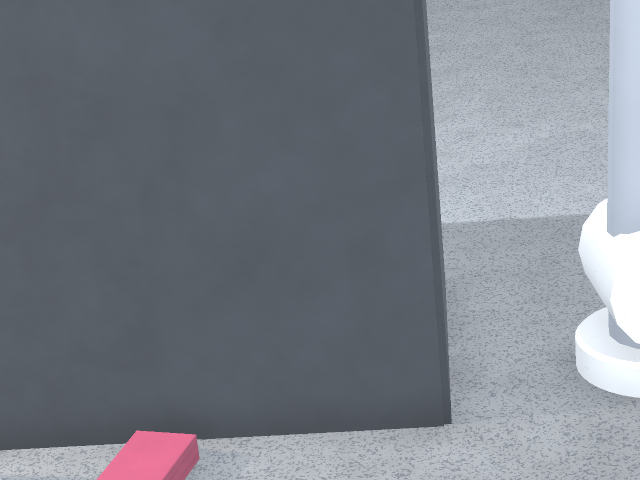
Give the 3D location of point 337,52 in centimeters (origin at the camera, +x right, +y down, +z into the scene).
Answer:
(1.3, -14.3, 116.9)

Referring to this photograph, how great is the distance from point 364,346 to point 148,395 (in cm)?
18.8

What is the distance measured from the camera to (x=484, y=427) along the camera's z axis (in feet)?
4.18

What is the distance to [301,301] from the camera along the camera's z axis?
124.8cm

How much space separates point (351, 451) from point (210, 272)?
0.19m

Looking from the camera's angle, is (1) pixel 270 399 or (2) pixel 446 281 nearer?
(1) pixel 270 399

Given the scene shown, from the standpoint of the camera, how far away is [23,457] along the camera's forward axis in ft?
4.26

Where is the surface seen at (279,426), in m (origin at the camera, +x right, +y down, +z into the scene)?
(-0.034, 0.157, 1.291)

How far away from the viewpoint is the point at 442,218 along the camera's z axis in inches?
68.35

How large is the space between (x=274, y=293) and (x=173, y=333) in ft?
0.30

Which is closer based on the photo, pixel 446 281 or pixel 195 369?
pixel 195 369

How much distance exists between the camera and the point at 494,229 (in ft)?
5.54

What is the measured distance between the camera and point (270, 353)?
4.155 ft

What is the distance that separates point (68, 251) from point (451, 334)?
39.5cm

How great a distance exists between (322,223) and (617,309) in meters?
0.26

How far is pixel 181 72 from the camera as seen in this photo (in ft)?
3.88

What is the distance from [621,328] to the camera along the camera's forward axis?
1269mm

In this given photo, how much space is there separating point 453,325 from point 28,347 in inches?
16.39

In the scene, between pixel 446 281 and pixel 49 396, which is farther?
pixel 446 281

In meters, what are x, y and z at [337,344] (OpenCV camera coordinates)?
(0.014, 0.086, 1.260)

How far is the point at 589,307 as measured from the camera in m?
1.48
